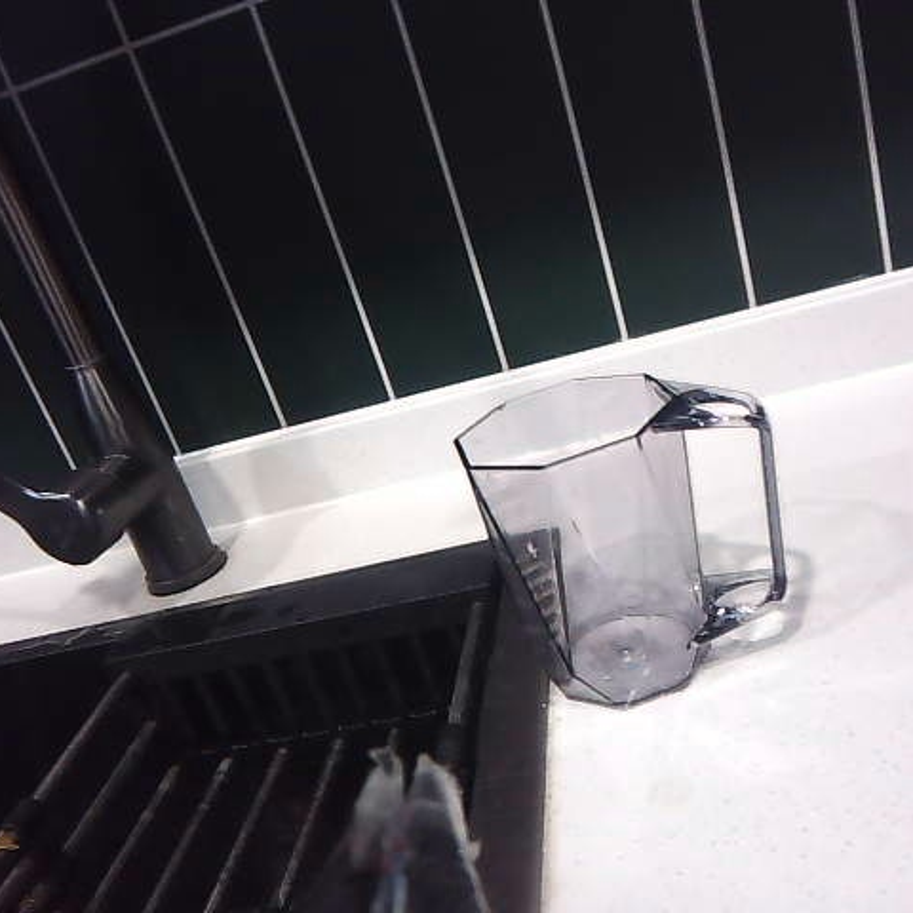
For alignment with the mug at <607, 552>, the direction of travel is right.
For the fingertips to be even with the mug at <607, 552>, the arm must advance 0.163 meters.
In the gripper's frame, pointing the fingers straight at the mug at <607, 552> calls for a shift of 0.045 meters to the right and 0.094 meters down.
